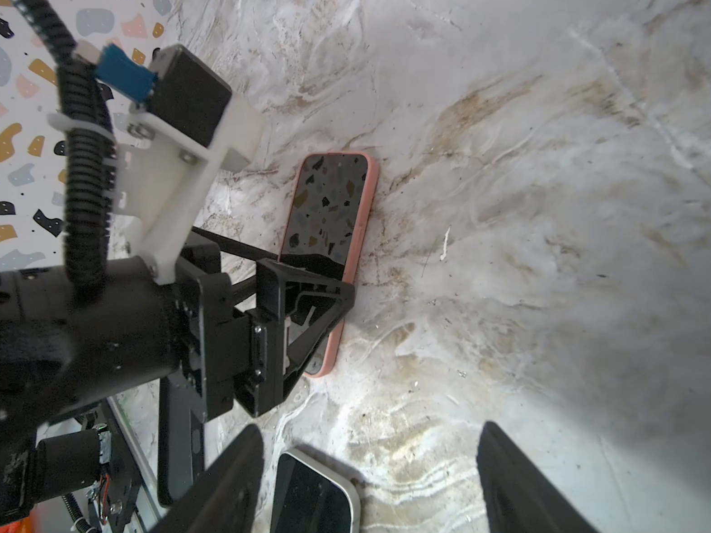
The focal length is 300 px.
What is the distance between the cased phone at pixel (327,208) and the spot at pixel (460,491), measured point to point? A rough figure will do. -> 0.18 meters.
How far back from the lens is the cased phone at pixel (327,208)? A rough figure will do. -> 0.22 meters.
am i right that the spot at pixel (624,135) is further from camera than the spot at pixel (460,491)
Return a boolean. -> False
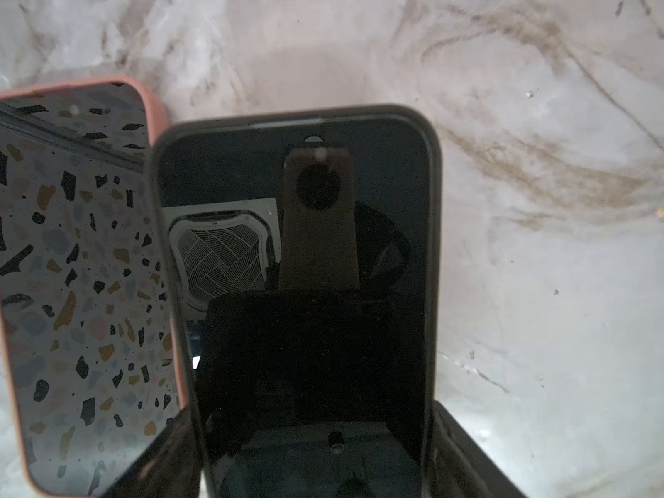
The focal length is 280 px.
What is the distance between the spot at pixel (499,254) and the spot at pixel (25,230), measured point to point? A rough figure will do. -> 0.18 meters.
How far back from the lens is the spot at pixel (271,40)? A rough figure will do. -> 0.10 meters.
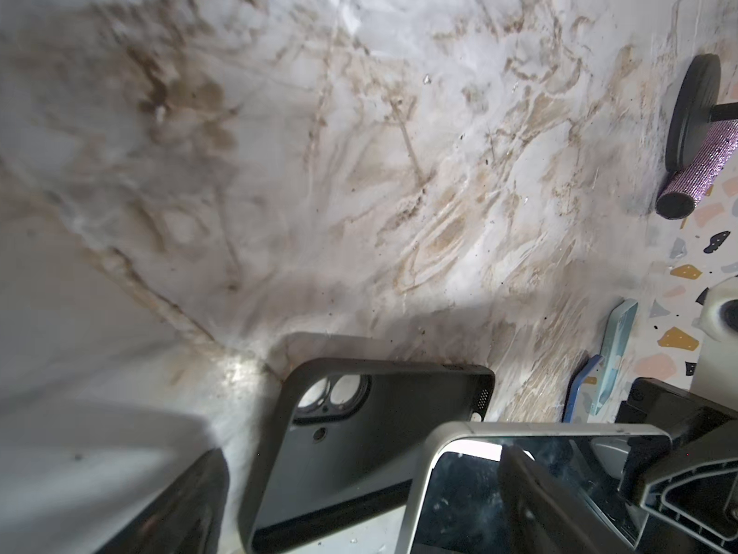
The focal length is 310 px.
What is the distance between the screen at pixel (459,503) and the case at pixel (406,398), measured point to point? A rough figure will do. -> 0.05 meters.
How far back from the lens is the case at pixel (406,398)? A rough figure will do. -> 0.15 meters.
